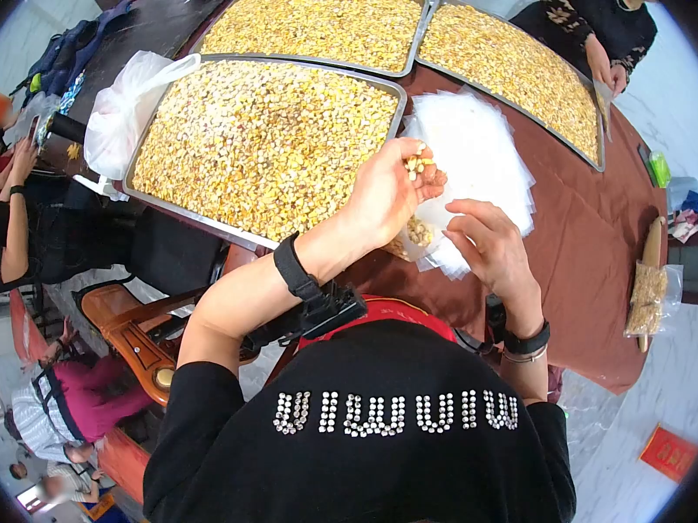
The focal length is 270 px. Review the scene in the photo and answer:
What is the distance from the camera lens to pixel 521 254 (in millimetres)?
232

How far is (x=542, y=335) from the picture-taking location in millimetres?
246

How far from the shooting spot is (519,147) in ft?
1.57

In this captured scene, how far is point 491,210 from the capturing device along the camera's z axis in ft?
0.78

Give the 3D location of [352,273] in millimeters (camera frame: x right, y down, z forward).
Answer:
(6, 21, 480)

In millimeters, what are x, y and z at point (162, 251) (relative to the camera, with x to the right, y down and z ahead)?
(-840, -43, 992)

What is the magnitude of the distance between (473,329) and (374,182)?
405mm

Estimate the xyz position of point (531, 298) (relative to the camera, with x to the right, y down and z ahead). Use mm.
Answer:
(198, 41, 239)

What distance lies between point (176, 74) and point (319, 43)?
1.100ft

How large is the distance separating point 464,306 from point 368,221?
0.35m

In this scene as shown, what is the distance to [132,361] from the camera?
0.40 meters

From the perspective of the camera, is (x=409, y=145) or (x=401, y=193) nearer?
(x=409, y=145)

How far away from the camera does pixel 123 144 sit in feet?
1.37

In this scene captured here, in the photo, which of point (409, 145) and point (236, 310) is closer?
point (409, 145)

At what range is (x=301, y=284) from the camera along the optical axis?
239 mm

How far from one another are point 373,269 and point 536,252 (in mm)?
373

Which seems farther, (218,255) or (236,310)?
(218,255)

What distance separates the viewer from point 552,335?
483 mm

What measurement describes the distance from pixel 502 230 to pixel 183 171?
1.708ft

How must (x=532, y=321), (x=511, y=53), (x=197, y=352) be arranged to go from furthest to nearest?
(x=511, y=53) → (x=532, y=321) → (x=197, y=352)

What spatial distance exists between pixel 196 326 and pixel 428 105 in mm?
536

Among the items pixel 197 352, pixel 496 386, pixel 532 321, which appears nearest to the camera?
pixel 496 386

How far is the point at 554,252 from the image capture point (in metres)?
0.47
